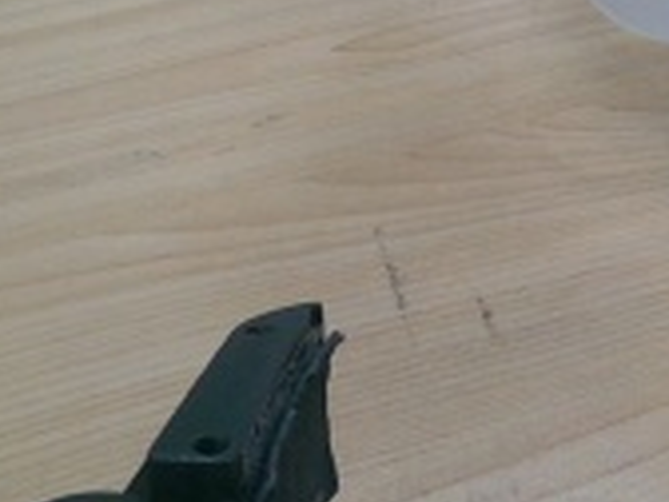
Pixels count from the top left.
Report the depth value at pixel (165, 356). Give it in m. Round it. Its depth is about 0.23 m.
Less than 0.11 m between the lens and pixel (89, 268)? No
